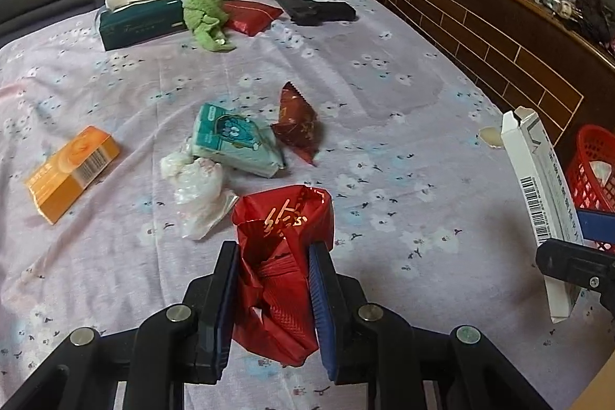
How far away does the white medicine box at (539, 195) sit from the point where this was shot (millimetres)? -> 114 millimetres
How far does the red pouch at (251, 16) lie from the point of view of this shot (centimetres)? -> 48 centimetres
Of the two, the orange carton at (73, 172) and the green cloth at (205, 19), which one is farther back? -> The green cloth
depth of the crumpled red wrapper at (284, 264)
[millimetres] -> 109 millimetres
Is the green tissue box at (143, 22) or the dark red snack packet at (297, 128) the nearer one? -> The dark red snack packet
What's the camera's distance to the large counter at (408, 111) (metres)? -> 0.35 metres
